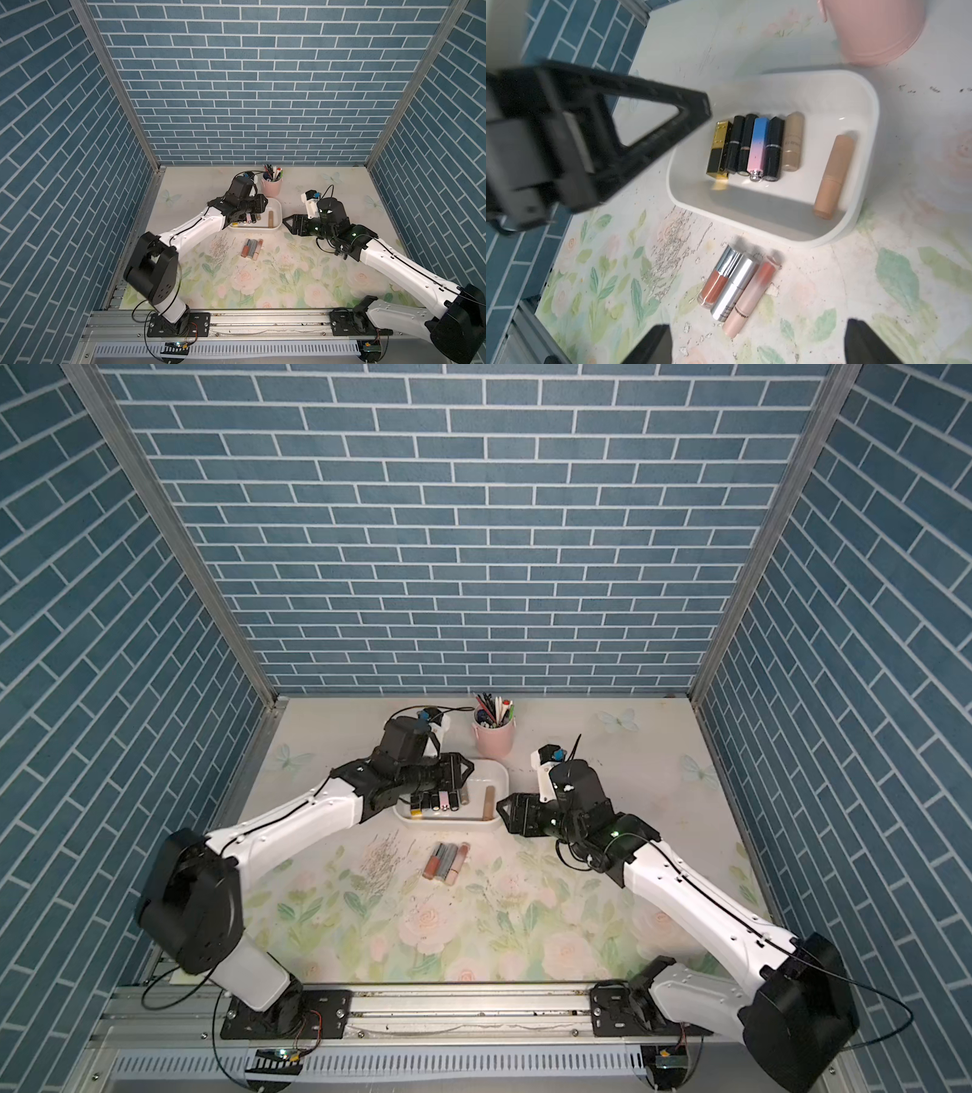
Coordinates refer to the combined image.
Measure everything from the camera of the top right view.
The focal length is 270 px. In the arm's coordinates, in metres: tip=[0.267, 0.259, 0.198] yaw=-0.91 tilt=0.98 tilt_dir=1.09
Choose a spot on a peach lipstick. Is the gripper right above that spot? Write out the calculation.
Peach lipstick: at (833, 176)
Spot straight below the gripper: (862, 314)
Gap right in the image: about -0.007 m
Gap up in the image: about 0.125 m
Image right, in the arm's axes = (cos(yaw), sin(yaw)) = (cos(-0.91), sin(-0.91)) = (0.614, -0.790)
Image up, in the arm's axes = (-sin(yaw), cos(yaw)) = (0.790, 0.614)
Move = gap right * image right + gap up * image up = -0.007 * (0.614, -0.790) + 0.125 * (0.790, 0.614) = (0.094, 0.082) m
Target = tip + move = (0.267, 0.259) + (0.094, 0.082) = (0.361, 0.341) m
Length of the move = sqrt(0.094^2 + 0.082^2) = 0.125 m
Lined up (within 0.02 m)? 0.125 >= 0.02, so no
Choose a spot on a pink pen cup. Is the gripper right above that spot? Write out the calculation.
Pink pen cup: at (872, 7)
Spot straight below the gripper: (862, 314)
Gap right in the image: about 0.060 m
Gap up in the image: about 0.247 m
Image right, in the arm's axes = (cos(yaw), sin(yaw)) = (cos(-0.91), sin(-0.91)) = (0.614, -0.790)
Image up, in the arm's axes = (-sin(yaw), cos(yaw)) = (0.790, 0.614)
Move = gap right * image right + gap up * image up = 0.060 * (0.614, -0.790) + 0.247 * (0.790, 0.614) = (0.232, 0.104) m
Target = tip + move = (0.267, 0.259) + (0.232, 0.104) = (0.499, 0.363) m
Length of the move = sqrt(0.232^2 + 0.104^2) = 0.254 m
Lined up (within 0.02 m)? 0.254 >= 0.02, so no
